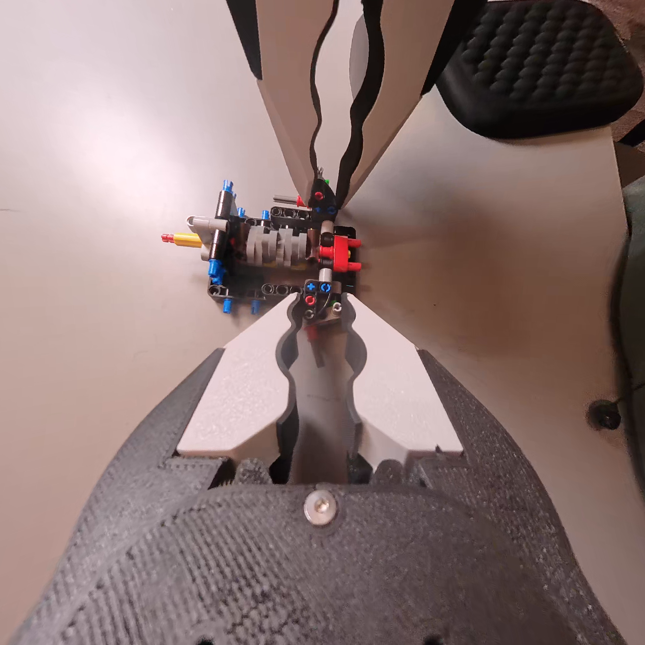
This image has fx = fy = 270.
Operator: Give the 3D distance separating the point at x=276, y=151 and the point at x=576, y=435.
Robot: about 28.0 cm
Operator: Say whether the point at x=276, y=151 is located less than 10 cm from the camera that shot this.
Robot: no
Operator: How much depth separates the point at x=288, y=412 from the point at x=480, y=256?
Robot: about 12.4 cm
